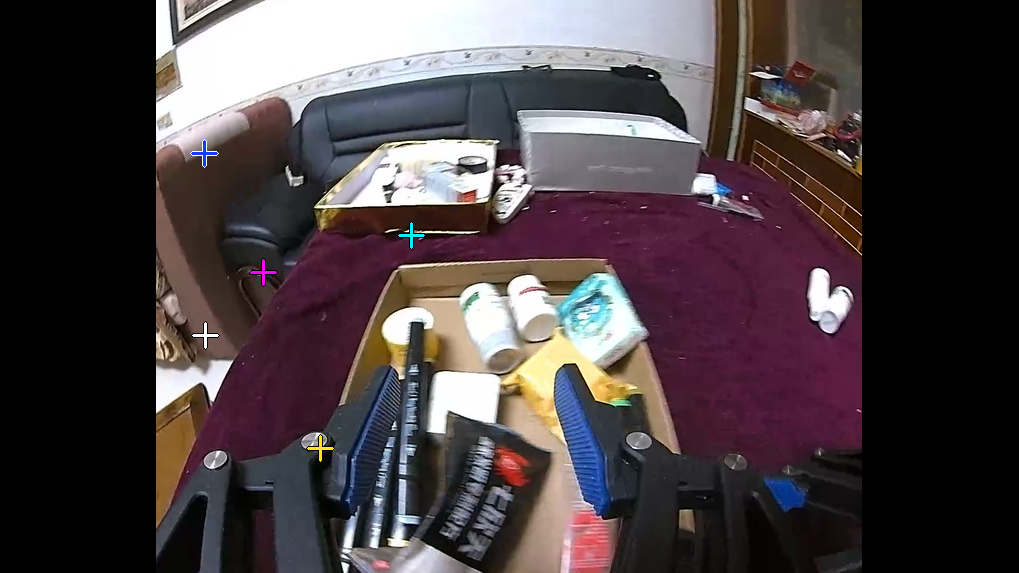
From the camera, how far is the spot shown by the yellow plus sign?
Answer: 0.068 m
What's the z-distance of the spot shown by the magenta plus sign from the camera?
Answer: 1.052 m
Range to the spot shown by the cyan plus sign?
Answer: 0.423 m
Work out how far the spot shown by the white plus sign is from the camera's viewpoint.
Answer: 1.006 m
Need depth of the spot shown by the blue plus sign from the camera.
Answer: 0.811 m
